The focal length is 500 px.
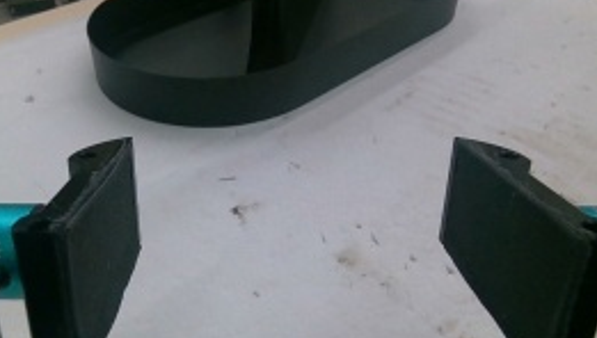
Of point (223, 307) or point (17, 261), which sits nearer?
point (17, 261)

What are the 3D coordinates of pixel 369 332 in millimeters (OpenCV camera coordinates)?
(24, 57, 175)

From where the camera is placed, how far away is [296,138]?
259 mm

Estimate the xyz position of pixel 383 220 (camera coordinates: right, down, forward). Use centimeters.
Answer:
(3.5, 2.2, 21.7)

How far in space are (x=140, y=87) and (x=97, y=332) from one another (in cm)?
18.9

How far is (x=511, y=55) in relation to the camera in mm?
338

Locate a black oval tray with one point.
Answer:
[277,65]

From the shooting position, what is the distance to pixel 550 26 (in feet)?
1.23

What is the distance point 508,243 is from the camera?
3.59 inches

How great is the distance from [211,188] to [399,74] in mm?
150

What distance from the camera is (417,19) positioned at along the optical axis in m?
0.33

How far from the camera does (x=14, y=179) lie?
22.4cm

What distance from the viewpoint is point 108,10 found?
0.31m

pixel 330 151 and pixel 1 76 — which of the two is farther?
pixel 1 76

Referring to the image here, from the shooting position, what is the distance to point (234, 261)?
19.5 cm

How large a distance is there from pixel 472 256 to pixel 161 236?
0.13 meters

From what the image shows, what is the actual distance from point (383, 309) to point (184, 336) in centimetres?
7.1
